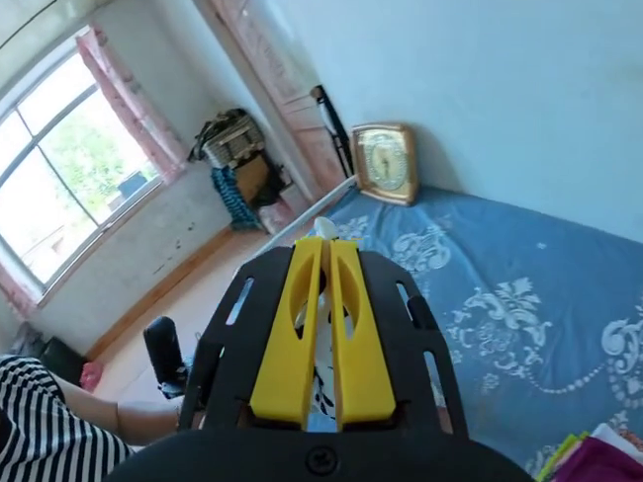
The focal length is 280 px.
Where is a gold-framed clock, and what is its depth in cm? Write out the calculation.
Position in the image: (384, 152)
Endpoints: (381, 122), (388, 202)
Apparent size = sqrt((388 - 381)^2 + (202 - 122)^2) = 80 px
Real size ≈ 38.8 cm
Distance = focal length * real size / apparent size = 280 * 38.8 / 80 = 135.8 cm
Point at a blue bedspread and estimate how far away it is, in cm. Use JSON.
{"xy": [555, 330], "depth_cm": 54.5}
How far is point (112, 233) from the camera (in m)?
2.875
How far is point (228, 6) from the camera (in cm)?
157.0
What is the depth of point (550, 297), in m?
0.610
